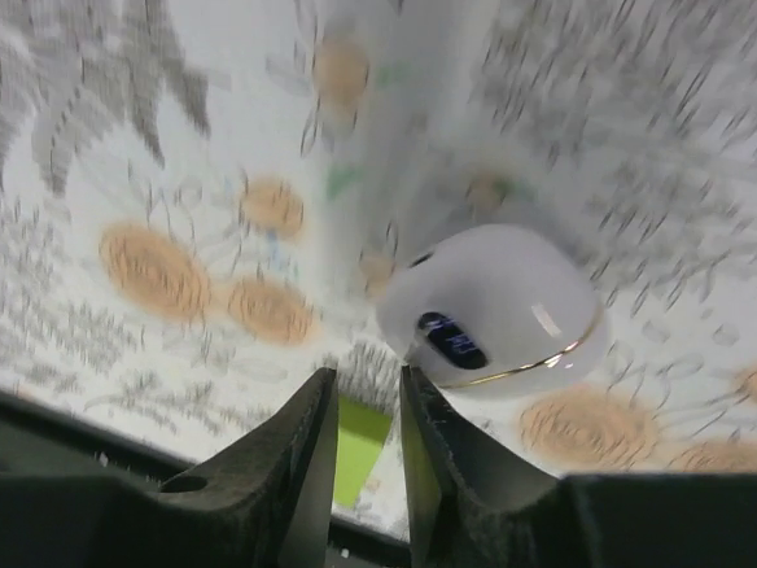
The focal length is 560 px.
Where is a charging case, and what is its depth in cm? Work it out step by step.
Pixel: (491, 307)
Edges: (427, 250), (563, 386)
Span in pixels = sqrt((563 - 427)**2 + (386 - 250)**2) = 192 px
Physical span ~ 4.7 cm
Distance from the camera = focal length * physical span / span in pixels = 560 * 4.7 / 192 = 13.7 cm
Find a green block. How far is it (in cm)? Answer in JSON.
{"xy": [358, 442], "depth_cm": 19.0}
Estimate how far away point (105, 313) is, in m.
0.21
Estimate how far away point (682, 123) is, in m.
0.11
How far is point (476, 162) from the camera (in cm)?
12.7
